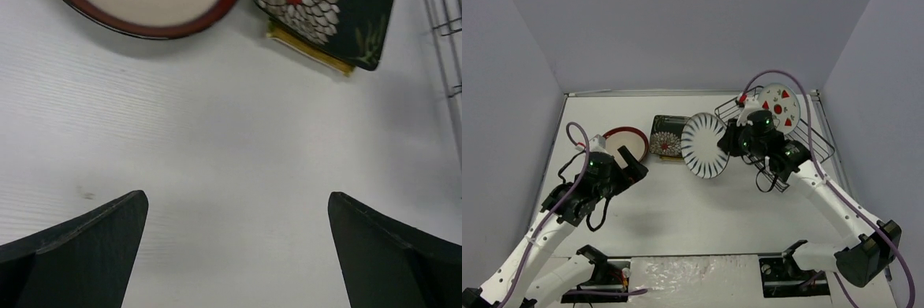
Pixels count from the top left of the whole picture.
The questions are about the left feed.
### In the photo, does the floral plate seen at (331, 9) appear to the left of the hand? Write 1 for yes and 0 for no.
0

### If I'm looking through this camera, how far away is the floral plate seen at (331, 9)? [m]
The depth of the floral plate seen at (331, 9) is 0.368 metres.

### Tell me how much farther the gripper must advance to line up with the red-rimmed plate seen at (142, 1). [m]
Moving straight along its axis, the tool tip reaches the level of the red-rimmed plate seen at (142, 1) after 0.240 metres.

